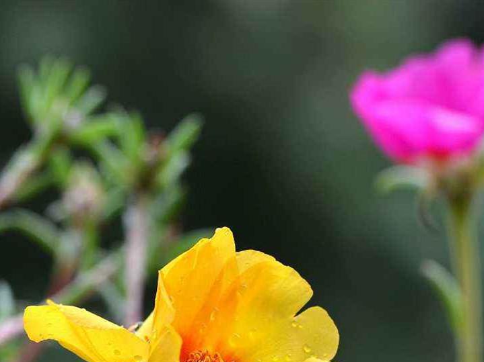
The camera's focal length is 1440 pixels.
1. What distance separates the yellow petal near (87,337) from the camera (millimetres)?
158 millimetres
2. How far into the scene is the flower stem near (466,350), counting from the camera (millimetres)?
275 millimetres
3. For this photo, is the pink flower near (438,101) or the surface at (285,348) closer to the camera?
the surface at (285,348)
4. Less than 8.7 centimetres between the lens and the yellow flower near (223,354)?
nope
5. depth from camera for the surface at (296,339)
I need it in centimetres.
16.8 centimetres
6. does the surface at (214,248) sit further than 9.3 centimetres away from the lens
yep
